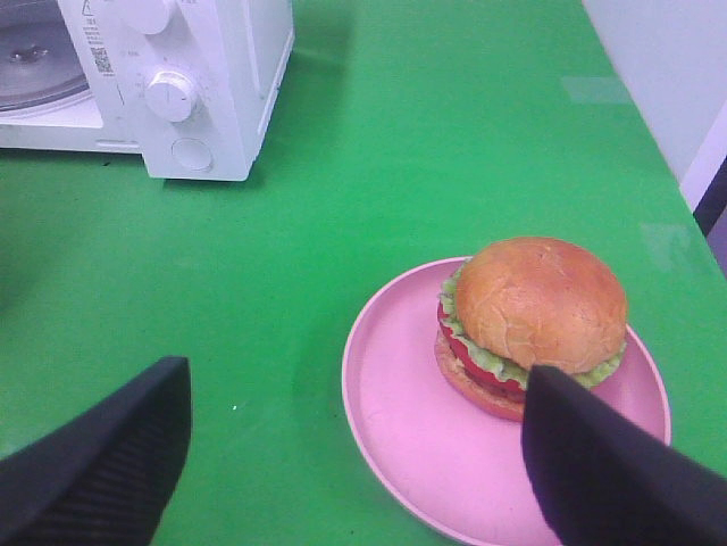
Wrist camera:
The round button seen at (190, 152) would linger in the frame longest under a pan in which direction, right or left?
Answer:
Left.
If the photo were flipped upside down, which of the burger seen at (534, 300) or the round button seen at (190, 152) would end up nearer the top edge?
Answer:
The burger.
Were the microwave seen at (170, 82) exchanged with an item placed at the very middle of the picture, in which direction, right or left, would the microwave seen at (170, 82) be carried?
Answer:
Right.
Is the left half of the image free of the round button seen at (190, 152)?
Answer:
No.
